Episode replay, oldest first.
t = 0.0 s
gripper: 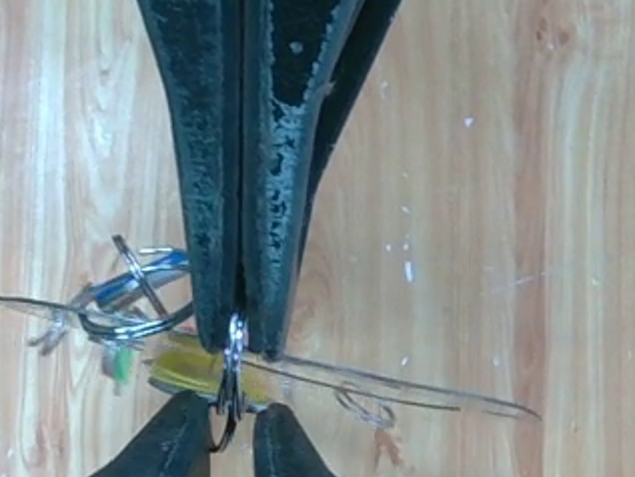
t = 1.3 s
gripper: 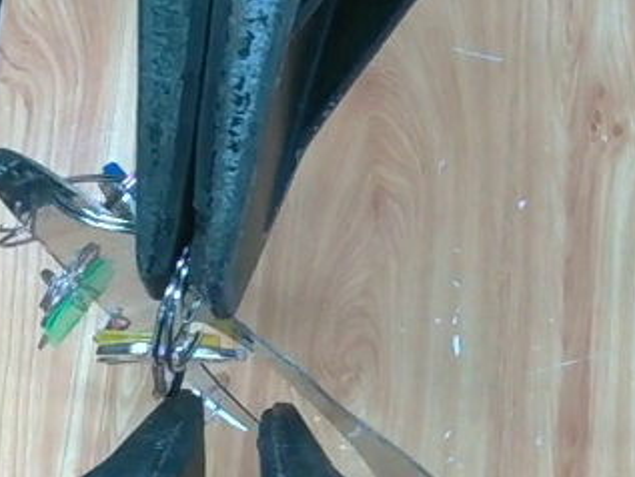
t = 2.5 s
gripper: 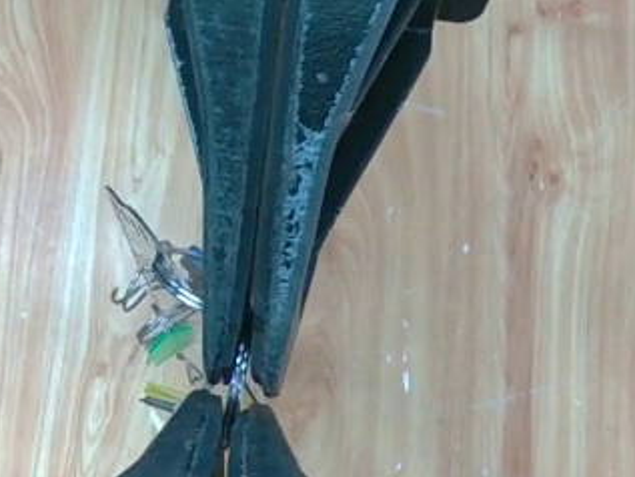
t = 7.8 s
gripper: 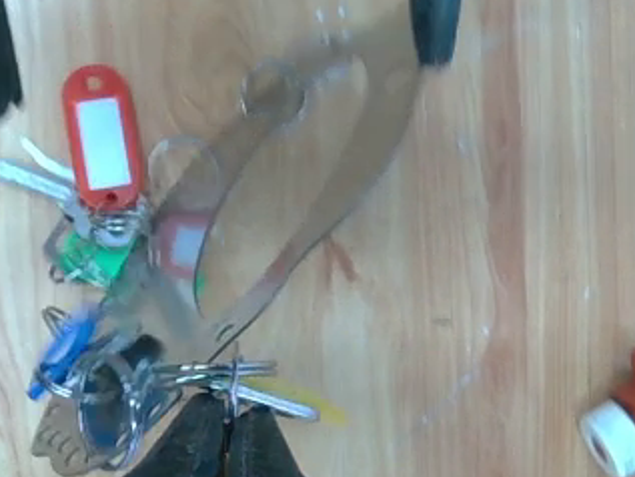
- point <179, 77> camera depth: 0.297 meters
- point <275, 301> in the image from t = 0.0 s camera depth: 0.119 meters
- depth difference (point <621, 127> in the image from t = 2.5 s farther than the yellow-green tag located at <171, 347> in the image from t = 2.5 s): 0.070 meters
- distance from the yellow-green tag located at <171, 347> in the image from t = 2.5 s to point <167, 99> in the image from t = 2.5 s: 0.116 meters
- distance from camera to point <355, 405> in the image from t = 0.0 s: 0.362 meters
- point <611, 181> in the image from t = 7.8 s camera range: 0.326 meters
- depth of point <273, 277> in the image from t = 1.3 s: 0.367 meters
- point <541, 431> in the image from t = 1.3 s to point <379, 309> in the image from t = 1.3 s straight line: 0.088 meters
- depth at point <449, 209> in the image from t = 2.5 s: 0.417 meters
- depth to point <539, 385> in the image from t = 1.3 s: 0.376 meters
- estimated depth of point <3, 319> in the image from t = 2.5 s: 0.365 meters
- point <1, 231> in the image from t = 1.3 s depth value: 0.354 meters
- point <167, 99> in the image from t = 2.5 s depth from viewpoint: 0.403 meters
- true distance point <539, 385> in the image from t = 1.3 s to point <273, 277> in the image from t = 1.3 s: 0.125 meters
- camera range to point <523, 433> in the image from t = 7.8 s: 0.330 meters
